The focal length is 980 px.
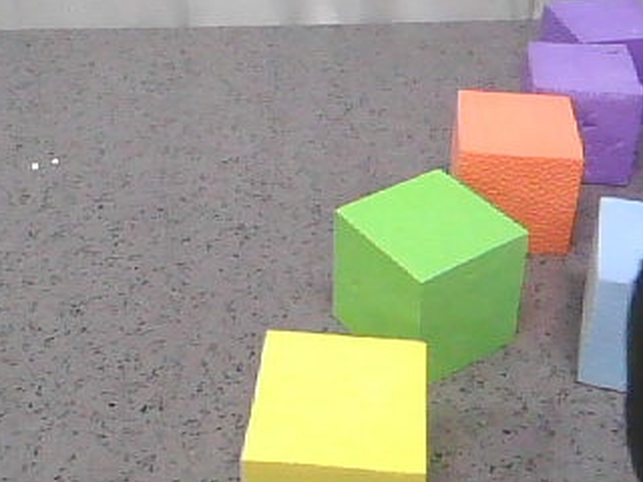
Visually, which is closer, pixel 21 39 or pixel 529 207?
pixel 529 207

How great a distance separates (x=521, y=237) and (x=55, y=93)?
353 millimetres

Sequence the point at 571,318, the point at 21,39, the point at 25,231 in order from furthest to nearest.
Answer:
the point at 21,39
the point at 25,231
the point at 571,318

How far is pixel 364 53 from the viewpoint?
0.688 metres

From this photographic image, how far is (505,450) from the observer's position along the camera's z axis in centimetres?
40.9

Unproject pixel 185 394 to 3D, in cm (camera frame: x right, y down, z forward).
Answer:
(-5.8, 6.5, 43.2)

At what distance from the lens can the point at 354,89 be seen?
0.649 meters

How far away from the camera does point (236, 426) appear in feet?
1.372

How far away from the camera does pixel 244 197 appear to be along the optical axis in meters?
0.548

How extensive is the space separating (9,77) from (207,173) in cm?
18.4

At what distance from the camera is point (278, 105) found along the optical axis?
2.071 ft

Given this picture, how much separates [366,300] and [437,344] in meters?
0.037

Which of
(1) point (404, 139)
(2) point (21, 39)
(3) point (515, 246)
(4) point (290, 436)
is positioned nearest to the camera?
(4) point (290, 436)

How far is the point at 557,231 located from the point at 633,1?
0.669ft

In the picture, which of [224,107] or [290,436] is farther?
[224,107]

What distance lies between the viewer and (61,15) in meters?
0.710

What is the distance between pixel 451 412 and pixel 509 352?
0.047 m

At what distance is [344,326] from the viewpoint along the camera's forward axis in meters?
0.465

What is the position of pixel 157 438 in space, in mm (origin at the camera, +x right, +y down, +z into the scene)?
(-67, 80, 413)

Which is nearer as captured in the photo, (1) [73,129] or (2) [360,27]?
(1) [73,129]

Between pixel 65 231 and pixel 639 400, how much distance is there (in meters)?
0.452

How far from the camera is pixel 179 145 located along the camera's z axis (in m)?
0.591

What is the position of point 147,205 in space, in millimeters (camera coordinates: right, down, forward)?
(-95, -19, 541)
